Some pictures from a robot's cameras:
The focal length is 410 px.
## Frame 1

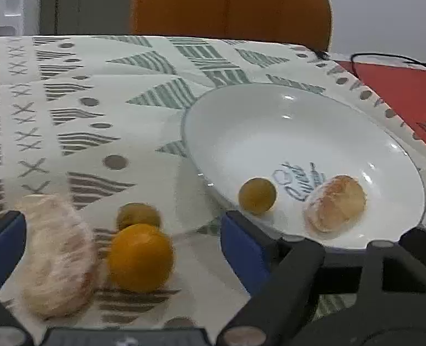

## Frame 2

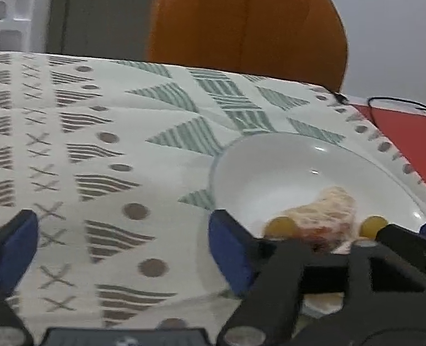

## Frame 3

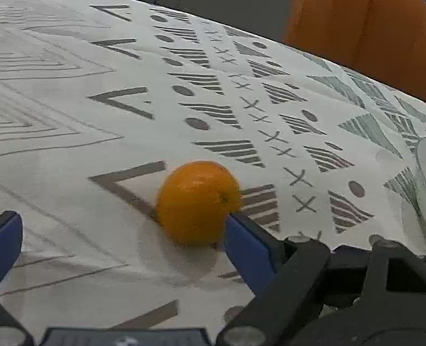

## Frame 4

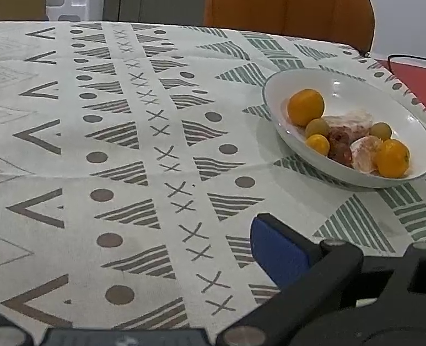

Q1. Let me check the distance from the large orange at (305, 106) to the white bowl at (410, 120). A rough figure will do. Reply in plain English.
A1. The actual distance between the large orange at (305, 106) and the white bowl at (410, 120) is close to 15cm.

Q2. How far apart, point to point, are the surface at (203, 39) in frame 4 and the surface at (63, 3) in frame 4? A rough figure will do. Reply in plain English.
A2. The surface at (203, 39) in frame 4 and the surface at (63, 3) in frame 4 are 132cm apart.

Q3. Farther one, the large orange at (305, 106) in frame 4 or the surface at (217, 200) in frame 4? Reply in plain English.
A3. Of the large orange at (305, 106) in frame 4 and the surface at (217, 200) in frame 4, the more remote from the camera is the large orange at (305, 106) in frame 4.

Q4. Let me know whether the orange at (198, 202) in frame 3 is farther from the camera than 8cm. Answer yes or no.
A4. Yes.

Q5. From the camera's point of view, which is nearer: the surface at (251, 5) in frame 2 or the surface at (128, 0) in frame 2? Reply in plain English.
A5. Of the surface at (251, 5) in frame 2 and the surface at (128, 0) in frame 2, the camera is closer to the surface at (251, 5) in frame 2.

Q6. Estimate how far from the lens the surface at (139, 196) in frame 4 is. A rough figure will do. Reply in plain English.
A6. Relative to the camera, the surface at (139, 196) in frame 4 sits at a depth of 33cm.

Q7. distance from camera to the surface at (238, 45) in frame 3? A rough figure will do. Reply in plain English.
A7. Along the camera's viewing axis, the surface at (238, 45) in frame 3 is 45cm out.

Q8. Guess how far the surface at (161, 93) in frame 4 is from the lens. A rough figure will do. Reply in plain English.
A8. The surface at (161, 93) in frame 4 is at a depth of 45cm.

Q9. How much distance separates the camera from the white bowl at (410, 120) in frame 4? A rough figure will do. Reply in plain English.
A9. The white bowl at (410, 120) in frame 4 is at a depth of 47cm.

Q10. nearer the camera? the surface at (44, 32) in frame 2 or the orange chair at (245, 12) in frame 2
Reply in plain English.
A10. Looking at the surface at (44, 32) in frame 2 and the orange chair at (245, 12) in frame 2, what sits nearer the lens is the orange chair at (245, 12) in frame 2.

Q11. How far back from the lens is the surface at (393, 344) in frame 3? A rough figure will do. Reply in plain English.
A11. The estimated depth of the surface at (393, 344) in frame 3 from the camera is 6cm.

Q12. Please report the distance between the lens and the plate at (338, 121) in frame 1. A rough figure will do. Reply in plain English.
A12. The camera sees the plate at (338, 121) in frame 1 at a depth of 39cm.

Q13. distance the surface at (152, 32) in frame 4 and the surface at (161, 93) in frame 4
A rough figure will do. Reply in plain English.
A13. The distance of the surface at (152, 32) in frame 4 from the surface at (161, 93) in frame 4 is about 19cm.

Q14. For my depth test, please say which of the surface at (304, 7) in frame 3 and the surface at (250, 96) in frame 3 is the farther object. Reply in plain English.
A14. Checking the surface at (304, 7) in frame 3 against the surface at (250, 96) in frame 3, the farther from the camera turns out to be the surface at (304, 7) in frame 3.

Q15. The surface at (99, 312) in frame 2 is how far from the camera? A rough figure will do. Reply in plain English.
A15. The range from the camera to the surface at (99, 312) in frame 2 is 23cm.

